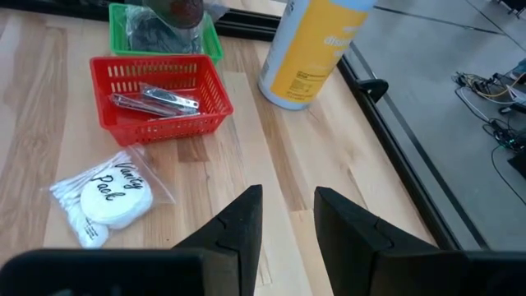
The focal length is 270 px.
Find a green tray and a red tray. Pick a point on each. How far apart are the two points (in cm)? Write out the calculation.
Green tray: pixel (119, 45), depth ≈ 36.9 cm
Red tray: pixel (183, 74), depth ≈ 39.7 cm
Gap in the image plane ≈ 8.8 cm
Depth gap = 39.7 - 36.9 = 2.8 cm
Total distance = √(gap in the image plane² + depth gap²) = √(8.8² + 2.8²) = 9.2 cm
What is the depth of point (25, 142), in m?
0.30
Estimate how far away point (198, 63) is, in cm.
39.3
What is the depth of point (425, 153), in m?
2.01
